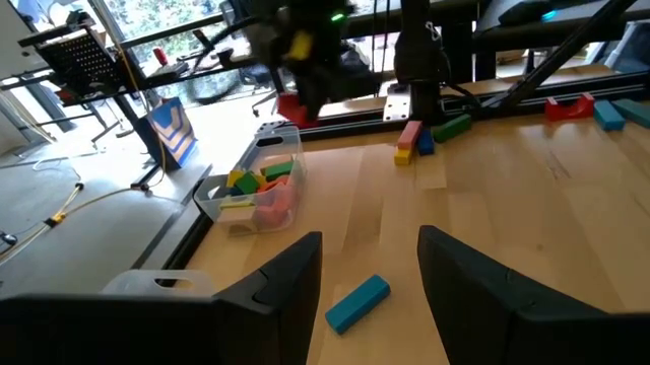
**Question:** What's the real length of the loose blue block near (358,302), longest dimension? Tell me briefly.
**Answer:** The physical length of the loose blue block near (358,302) comes to roughly 3.0 inches.

